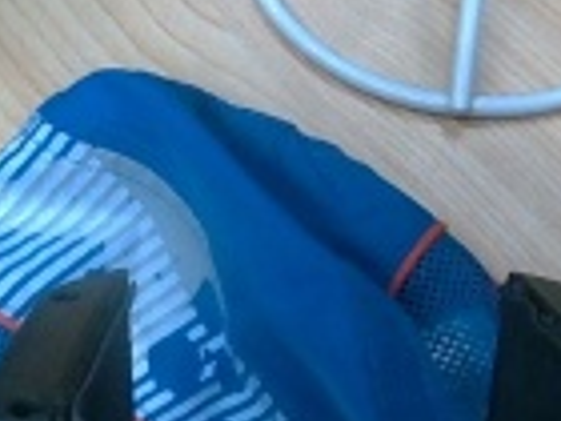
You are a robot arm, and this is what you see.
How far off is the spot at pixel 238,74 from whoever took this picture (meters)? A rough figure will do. I'd estimate 0.24 meters.
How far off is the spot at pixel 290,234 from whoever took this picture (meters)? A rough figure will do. I'd estimate 0.13 meters.
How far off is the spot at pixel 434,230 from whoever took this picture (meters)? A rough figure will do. I'd estimate 0.18 meters.
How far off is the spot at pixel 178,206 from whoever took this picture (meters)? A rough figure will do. I'd estimate 0.17 meters.
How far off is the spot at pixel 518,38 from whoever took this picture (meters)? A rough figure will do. I'd estimate 0.24 meters.
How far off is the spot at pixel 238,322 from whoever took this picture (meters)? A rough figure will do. I'd estimate 0.15 meters.
